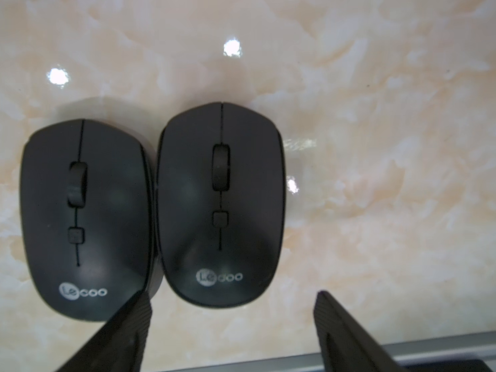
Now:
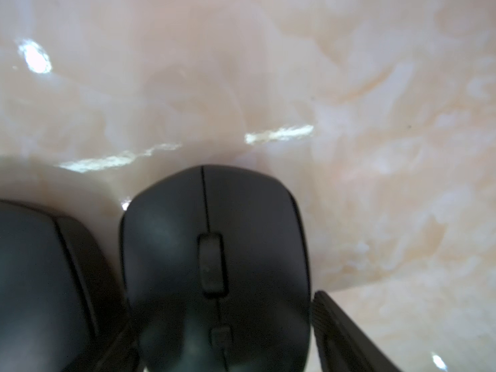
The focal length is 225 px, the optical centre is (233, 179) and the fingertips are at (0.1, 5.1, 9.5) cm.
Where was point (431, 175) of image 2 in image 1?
[388, 125]
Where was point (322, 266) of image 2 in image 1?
[308, 200]
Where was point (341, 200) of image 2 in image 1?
[321, 142]
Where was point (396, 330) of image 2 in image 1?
[372, 269]
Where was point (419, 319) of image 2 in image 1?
[392, 258]
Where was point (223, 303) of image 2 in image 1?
[224, 196]
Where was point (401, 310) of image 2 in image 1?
[375, 248]
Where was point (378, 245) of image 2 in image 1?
[352, 184]
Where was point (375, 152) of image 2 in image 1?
[345, 105]
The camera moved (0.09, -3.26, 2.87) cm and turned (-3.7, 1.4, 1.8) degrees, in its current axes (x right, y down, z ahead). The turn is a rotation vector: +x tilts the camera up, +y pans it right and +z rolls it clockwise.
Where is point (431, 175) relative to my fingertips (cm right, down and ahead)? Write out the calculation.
Same point in image 1: (388, 125)
Lens distortion: small
With the camera's turn undone = (388, 125) rotated by (3.7, -1.4, -1.8) degrees = (381, 106)
Shift in y = 106 - 175 = -69 px
Pixels from centre = 106 - 179 = -73 px
Depth = (focal length * move down - pixels from centre * move ahead) / shift = (225 * (-3.26) - (-73) * 2.87) / (-69) = (-733.5 - (-209.51)) / (-69) = -523.99 / (-69) = 7.6 cm
Right of the camera = (x - centre x) * depth / focal length = (431 - 233) * 7.6 / 225 = 6.7 cm
Down from the camera = (y - centre y) * depth / focal length = (175 - 179) * 7.6 / 225 = -0.1 cm
Offset = (right, down, depth) - fingertips = (6.7, -0.1, 7.6) - (0.1, 5.1, 9.5) = (6.6, -5.2, -1.9) cm
Would closing now pinch that exact spot? no
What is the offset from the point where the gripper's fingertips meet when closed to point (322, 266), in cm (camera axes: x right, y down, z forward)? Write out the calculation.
Same point in image 1: (308, 200)
Lens distortion: small
With the camera's turn undone = (308, 200) rotated by (3.7, -1.4, -1.8) degrees = (302, 183)
Shift in y = 183 - 266 = -83 px
Pixels from centre = 183 - 179 = 4 px
Depth = (focal length * move down - pixels from centre * move ahead) / shift = (225 * (-3.26) - 4 * 2.87) / (-83) = (-733.5 - 11.48) / (-83) = -744.98 / (-83) = 9.0 cm
Right of the camera ~ 3.6 cm
Down from the camera ~ 3.3 cm
Offset = (right, down, depth) - fingertips = (3.6, 3.3, 9.0) - (0.1, 5.1, 9.5) = (3.5, -1.8, -0.5) cm
Would closing now pinch that exact spot? no
